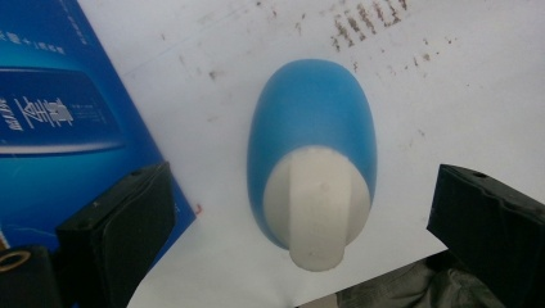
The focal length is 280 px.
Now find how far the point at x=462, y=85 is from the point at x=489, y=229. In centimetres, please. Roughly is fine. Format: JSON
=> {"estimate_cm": 23}
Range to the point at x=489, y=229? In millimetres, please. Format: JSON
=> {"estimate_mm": 72}
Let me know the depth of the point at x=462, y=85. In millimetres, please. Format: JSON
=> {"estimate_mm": 252}
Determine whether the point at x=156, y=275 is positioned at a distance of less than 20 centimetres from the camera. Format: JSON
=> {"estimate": false}
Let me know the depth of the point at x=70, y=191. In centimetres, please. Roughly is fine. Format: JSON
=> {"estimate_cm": 16}
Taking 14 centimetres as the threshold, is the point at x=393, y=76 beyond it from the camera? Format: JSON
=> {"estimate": true}
